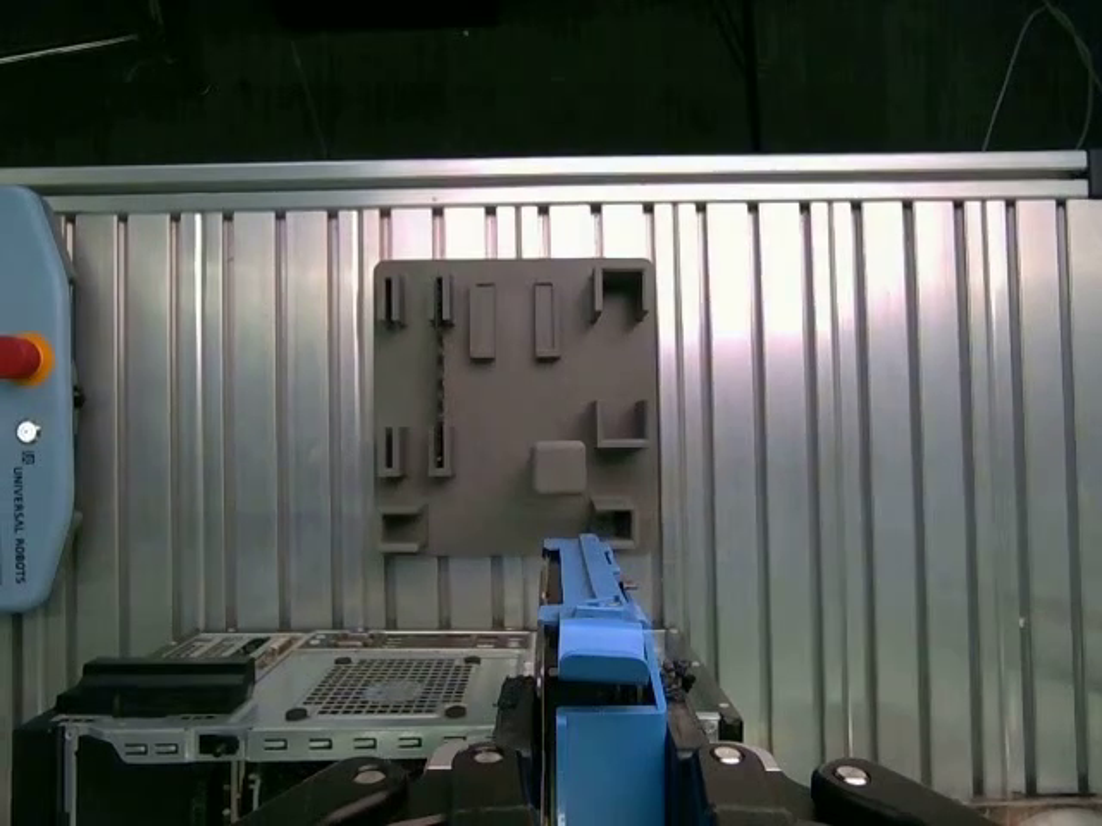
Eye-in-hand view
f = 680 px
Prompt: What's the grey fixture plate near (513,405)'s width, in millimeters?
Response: 202 mm

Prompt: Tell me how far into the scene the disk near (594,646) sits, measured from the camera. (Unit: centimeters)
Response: 13.5 cm

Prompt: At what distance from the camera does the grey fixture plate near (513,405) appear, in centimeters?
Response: 49.7 cm

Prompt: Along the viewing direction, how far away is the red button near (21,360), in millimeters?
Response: 443 mm

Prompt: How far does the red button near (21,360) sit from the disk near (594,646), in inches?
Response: 18.9 in

